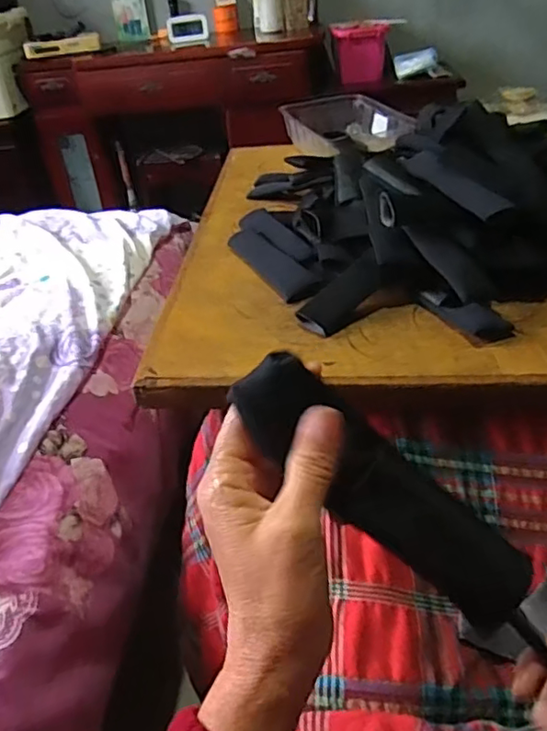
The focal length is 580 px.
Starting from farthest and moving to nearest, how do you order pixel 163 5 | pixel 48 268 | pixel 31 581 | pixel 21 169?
1. pixel 21 169
2. pixel 163 5
3. pixel 48 268
4. pixel 31 581

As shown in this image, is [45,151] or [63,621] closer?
[63,621]

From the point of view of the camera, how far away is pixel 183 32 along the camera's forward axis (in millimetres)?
1935

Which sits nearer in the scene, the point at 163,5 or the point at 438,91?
the point at 438,91

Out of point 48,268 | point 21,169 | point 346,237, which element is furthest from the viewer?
point 21,169

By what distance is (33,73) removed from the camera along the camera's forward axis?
6.380 feet

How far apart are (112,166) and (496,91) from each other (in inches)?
55.05

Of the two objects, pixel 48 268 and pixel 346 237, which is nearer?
pixel 346 237

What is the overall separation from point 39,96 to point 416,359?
1.995 m

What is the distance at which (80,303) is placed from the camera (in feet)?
2.997

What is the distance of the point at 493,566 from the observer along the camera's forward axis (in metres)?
0.299

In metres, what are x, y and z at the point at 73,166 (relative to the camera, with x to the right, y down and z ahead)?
(-0.774, -0.768, 2.182)

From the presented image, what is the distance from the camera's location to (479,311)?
59.1cm

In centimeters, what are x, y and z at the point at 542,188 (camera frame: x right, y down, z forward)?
(30.3, -20.0, 65.6)

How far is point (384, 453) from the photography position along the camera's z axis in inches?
11.22

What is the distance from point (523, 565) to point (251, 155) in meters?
0.964

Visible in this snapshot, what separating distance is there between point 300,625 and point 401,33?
230.7 cm

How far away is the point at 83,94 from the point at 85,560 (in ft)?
5.932

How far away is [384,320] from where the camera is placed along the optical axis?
62.8cm

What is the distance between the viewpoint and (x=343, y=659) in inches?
18.28

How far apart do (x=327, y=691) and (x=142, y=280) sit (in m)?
0.754

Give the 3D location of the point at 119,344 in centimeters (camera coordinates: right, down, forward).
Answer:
(-24.1, -3.3, 89.5)

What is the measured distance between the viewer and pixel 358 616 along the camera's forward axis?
48.1 cm
